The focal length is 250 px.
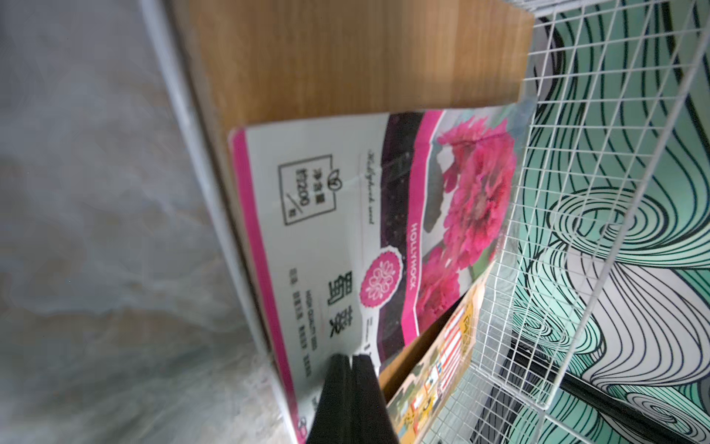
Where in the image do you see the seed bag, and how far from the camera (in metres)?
(346, 238), 0.083 metres

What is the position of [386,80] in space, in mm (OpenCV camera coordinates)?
(12, -44, 81)

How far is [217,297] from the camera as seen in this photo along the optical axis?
2.89 inches

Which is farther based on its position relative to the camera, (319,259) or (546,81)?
(546,81)

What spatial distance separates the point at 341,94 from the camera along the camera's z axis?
0.07 metres

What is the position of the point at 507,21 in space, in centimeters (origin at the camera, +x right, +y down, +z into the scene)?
(7.9, -9.6, 12.4)

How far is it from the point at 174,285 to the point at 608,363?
2.327 feet

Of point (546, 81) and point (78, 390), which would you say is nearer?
point (78, 390)

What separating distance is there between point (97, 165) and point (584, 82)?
12.44 inches

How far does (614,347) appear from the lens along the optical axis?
1.407 ft

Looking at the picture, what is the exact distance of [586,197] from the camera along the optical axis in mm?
272

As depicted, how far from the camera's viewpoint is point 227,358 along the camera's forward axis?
0.08 metres

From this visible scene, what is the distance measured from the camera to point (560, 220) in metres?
0.32

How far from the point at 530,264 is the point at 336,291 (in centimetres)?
44.0

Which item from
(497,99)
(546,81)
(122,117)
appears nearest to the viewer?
(122,117)

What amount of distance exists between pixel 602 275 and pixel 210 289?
225 mm

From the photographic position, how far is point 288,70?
60 mm

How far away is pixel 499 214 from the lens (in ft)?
0.55
